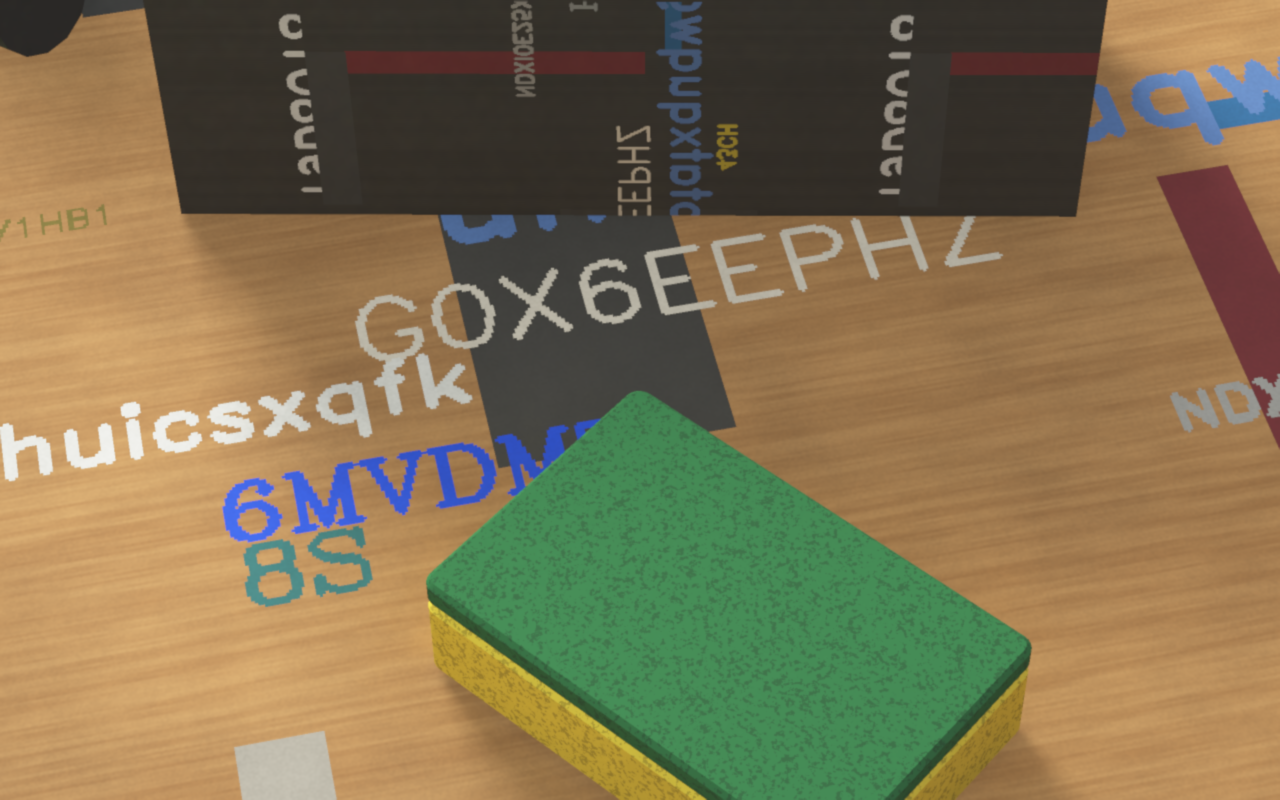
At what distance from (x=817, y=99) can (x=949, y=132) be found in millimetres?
29

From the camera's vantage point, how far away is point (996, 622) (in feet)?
1.82

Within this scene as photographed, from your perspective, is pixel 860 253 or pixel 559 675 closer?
pixel 559 675

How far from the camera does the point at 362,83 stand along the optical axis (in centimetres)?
62.7

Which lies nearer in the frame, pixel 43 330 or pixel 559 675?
pixel 559 675

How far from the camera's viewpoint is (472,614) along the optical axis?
0.56 meters

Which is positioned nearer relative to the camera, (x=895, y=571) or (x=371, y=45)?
(x=895, y=571)

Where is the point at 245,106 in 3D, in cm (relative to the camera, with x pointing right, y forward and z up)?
(-8.1, 63.2, 6.1)

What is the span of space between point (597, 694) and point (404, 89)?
0.488 ft

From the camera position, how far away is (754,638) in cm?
55.2

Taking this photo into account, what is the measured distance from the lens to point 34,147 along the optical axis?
0.67 meters

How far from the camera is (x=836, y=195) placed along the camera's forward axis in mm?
650

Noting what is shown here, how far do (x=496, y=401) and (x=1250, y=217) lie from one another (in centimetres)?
16.7

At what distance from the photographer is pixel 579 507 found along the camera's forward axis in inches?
22.48

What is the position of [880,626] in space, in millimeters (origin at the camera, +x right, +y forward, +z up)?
(43, 553, -41)

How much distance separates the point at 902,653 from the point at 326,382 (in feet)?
0.47

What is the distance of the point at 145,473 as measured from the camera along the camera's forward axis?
0.61 m

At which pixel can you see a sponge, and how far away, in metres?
(719, 631), 0.553 metres
